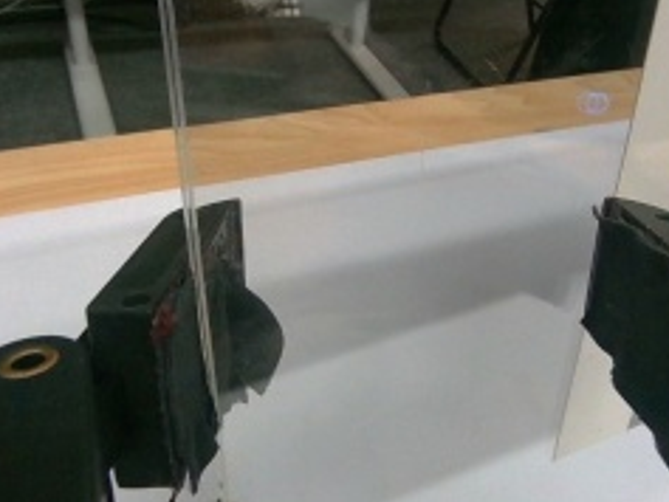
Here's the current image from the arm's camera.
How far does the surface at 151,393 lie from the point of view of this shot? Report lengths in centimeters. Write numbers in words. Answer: Seven centimetres.
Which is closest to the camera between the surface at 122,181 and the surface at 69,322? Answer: The surface at 69,322.
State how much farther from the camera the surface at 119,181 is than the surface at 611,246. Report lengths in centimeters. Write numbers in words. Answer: Twenty-three centimetres.
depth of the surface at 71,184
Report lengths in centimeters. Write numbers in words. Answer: Thirty-two centimetres.
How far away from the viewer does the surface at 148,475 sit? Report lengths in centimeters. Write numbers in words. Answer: Eight centimetres.
